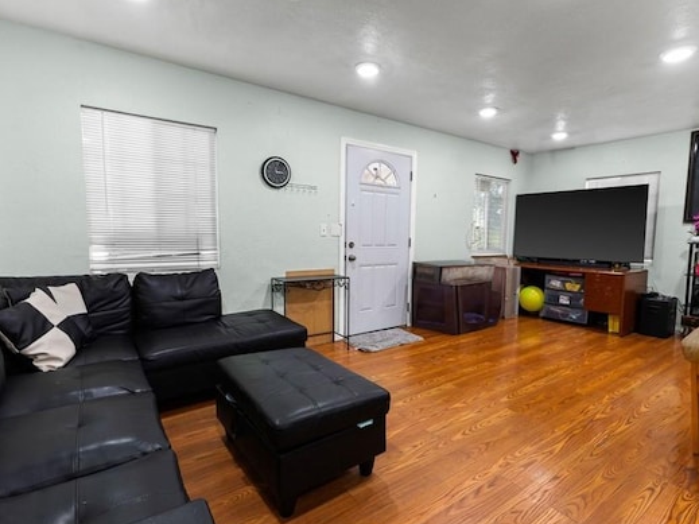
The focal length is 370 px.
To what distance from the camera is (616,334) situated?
413 cm

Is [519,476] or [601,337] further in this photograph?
[601,337]

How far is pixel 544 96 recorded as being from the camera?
10.9 ft

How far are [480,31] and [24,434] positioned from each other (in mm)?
2989

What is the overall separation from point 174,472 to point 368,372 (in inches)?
80.1

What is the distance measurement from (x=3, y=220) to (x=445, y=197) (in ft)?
13.8

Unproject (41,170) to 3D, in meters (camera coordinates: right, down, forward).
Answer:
(-2.08, -0.62, 2.71)

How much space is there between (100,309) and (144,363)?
641 millimetres

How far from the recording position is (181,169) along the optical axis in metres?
3.21

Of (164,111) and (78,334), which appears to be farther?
(164,111)

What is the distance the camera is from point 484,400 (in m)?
2.58

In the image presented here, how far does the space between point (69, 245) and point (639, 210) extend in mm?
5572

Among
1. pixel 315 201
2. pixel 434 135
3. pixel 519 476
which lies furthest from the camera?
pixel 434 135

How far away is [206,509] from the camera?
96cm

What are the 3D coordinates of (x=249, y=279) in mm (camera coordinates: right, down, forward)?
(-904, 164, 3524)

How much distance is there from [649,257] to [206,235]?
5.22m

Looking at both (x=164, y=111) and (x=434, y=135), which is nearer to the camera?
(x=164, y=111)

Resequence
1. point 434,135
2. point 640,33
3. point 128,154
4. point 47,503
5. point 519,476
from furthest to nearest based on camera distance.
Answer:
point 434,135
point 128,154
point 640,33
point 519,476
point 47,503

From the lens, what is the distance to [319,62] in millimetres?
2877

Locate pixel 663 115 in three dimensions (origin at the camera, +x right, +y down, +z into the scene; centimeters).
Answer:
(331, -154, 368)

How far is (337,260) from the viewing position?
13.2ft

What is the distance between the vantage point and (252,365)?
6.60 ft

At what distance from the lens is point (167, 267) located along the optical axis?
3206mm
